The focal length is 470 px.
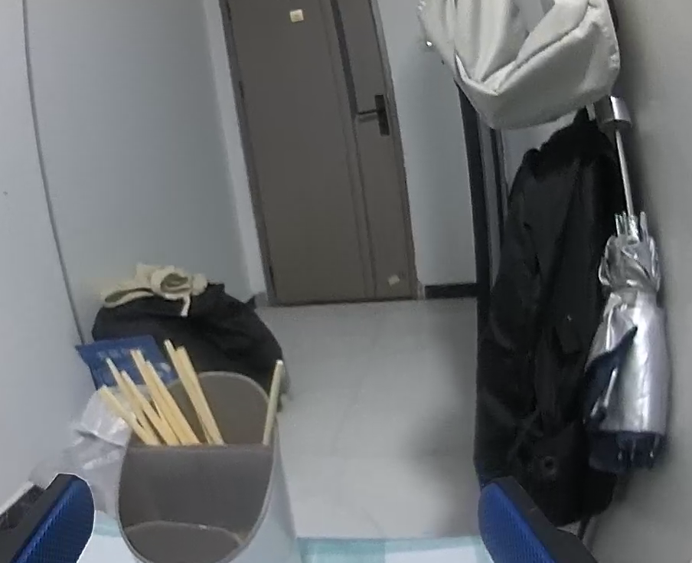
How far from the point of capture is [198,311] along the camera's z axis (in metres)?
1.33

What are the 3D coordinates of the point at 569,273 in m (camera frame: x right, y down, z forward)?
(0.210, -0.012, 0.408)

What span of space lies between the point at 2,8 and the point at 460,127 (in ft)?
6.77

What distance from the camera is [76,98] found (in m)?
1.31

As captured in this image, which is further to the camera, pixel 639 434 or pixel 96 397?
pixel 96 397

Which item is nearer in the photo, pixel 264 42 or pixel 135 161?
pixel 135 161

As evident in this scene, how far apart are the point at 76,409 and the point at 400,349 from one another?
4.075 feet

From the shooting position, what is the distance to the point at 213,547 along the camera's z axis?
23.3 centimetres

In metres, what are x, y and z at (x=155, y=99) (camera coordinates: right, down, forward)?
(-0.791, -0.810, 1.811)

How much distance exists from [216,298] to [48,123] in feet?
2.57

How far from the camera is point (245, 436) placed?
290 mm

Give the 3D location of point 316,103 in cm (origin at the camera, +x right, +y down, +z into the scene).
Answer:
(-13.7, -96.5, 241.7)

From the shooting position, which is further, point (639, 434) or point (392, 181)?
point (392, 181)

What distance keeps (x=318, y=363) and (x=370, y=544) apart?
1.50 m

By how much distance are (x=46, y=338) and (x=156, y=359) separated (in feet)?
1.11

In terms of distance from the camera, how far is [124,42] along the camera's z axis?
5.217 feet

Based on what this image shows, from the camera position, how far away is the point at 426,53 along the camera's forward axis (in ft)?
7.31

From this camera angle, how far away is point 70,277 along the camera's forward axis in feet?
4.14

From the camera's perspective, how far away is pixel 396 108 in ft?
7.68

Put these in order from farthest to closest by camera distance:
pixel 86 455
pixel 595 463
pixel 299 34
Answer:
pixel 299 34, pixel 86 455, pixel 595 463

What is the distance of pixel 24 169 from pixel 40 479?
87.2 cm

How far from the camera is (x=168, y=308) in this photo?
130.7cm

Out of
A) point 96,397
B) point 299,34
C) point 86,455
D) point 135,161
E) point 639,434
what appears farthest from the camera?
point 299,34
